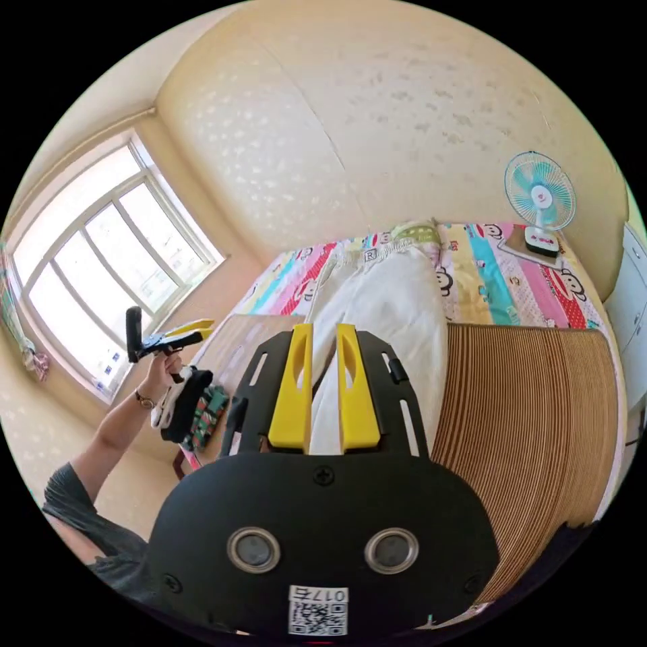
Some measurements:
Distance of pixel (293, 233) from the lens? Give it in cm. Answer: 141.2
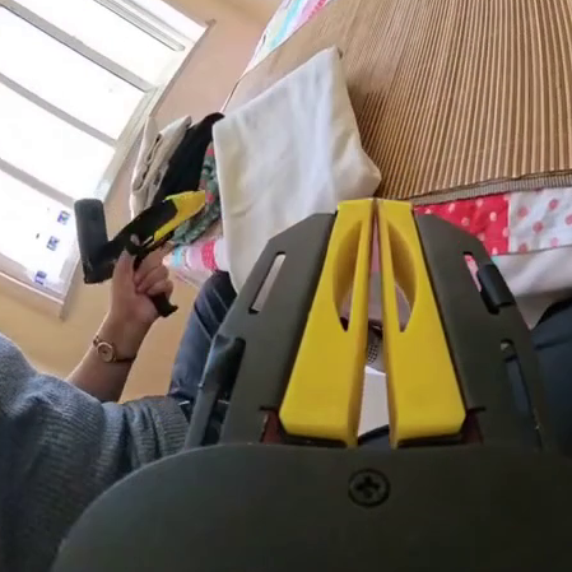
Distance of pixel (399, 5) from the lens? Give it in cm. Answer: 52.0
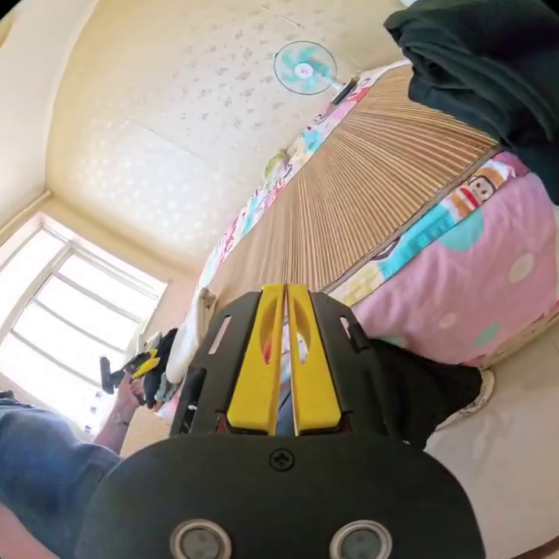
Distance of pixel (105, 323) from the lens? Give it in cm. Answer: 174.6
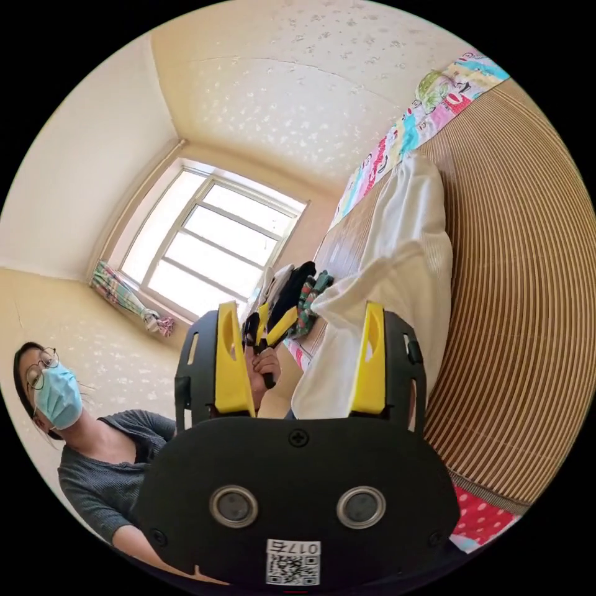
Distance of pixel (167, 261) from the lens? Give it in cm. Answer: 167.6
